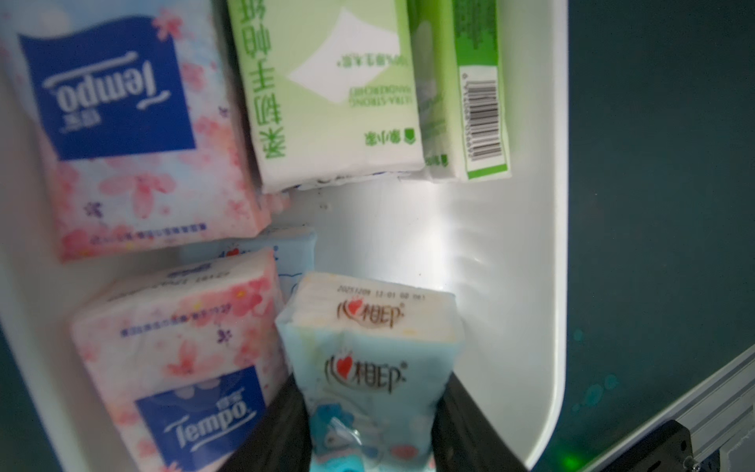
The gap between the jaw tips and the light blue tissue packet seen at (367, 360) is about 0.04 m.
